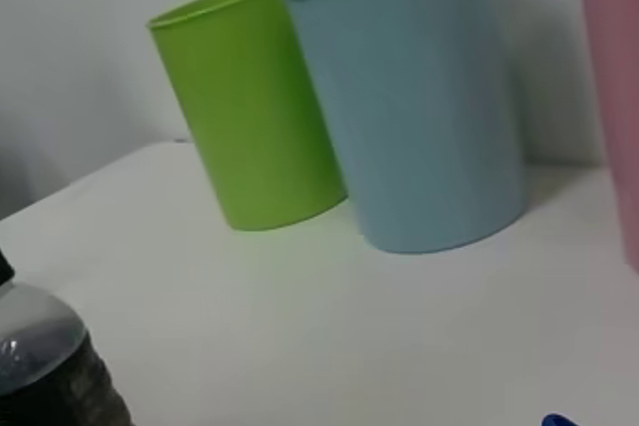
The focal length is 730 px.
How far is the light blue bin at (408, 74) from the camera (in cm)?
56.0
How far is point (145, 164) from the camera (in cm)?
112.7
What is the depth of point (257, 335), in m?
0.550
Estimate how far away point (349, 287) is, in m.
0.571
